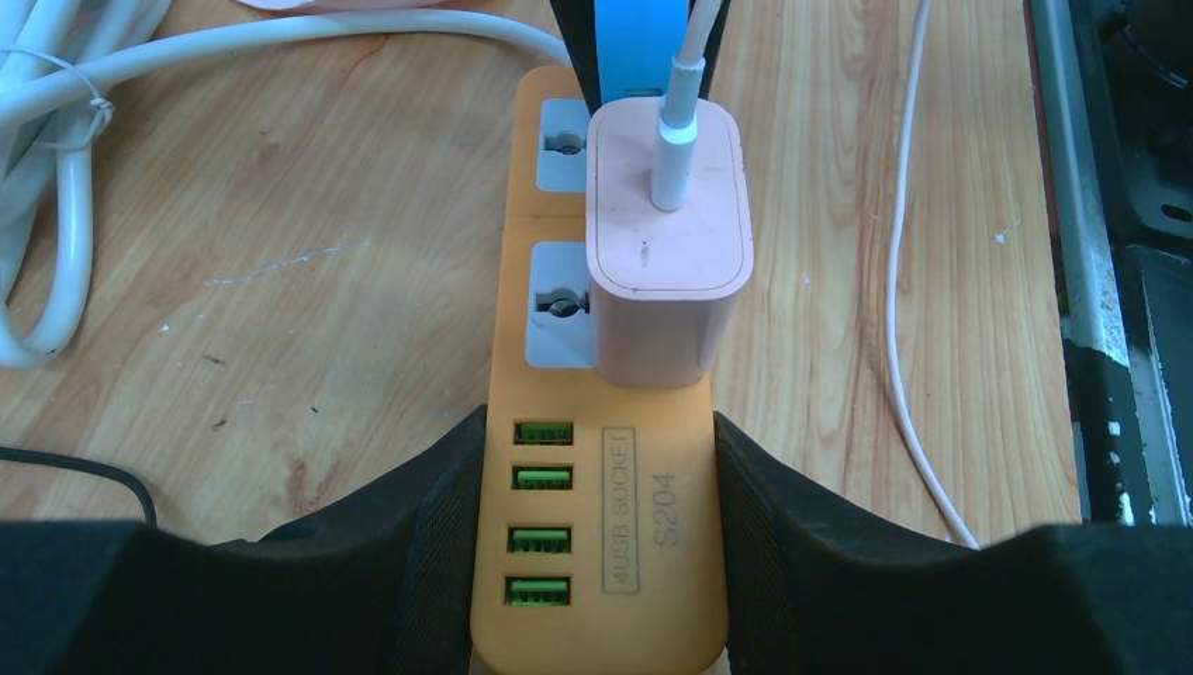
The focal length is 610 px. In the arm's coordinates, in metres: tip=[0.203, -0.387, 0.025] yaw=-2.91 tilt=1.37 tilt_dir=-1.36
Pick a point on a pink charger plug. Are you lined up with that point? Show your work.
Pink charger plug: pixel (668, 256)
Spot straight below the gripper: (604, 419)
Gap right in the picture ≈ 0.005 m
Gap up in the picture ≈ 0.004 m
Picture right, in the arm's axes = (cos(yaw), sin(yaw)) = (cos(-2.91), sin(-2.91)) = (-0.973, -0.230)
Picture up, in the arm's axes = (-sin(yaw), cos(yaw)) = (0.230, -0.973)
Move = gap right * picture right + gap up * picture up = 0.005 * (-0.973, -0.230) + 0.004 * (0.230, -0.973) = (-0.004, -0.005) m
Target = tip + move = (0.203, -0.387) + (-0.004, -0.005) = (0.199, -0.392) m
Distance to move = sqrt((-0.004)^2 + (-0.005)^2) = 0.006 m
Lined up (within 0.02 m)? 0.006 < 0.02, so yes
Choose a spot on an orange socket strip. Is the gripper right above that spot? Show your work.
Orange socket strip: pixel (602, 603)
Spot straight below the gripper: (604, 419)
Gap right in the picture ≈ -0.001 m
Gap up in the picture ≈ -0.044 m
Picture right, in the arm's axes = (cos(yaw), sin(yaw)) = (cos(-2.91), sin(-2.91)) = (-0.973, -0.230)
Picture up, in the arm's axes = (-sin(yaw), cos(yaw)) = (0.230, -0.973)
Move = gap right * picture right + gap up * picture up = -0.001 * (-0.973, -0.230) + (-0.044) * (0.230, -0.973) = (-0.009, 0.043) m
Target = tip + move = (0.203, -0.387) + (-0.009, 0.043) = (0.194, -0.344) m
Distance to move = sqrt((-0.009)^2 + 0.043^2) = 0.044 m
Lined up (within 0.02 m)? 0.044 >= 0.02, so no
